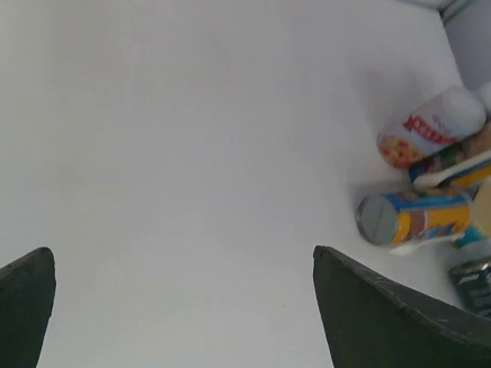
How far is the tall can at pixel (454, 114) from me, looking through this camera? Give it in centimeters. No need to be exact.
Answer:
53 centimeters
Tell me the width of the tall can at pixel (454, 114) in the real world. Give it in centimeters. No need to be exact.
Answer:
6 centimeters
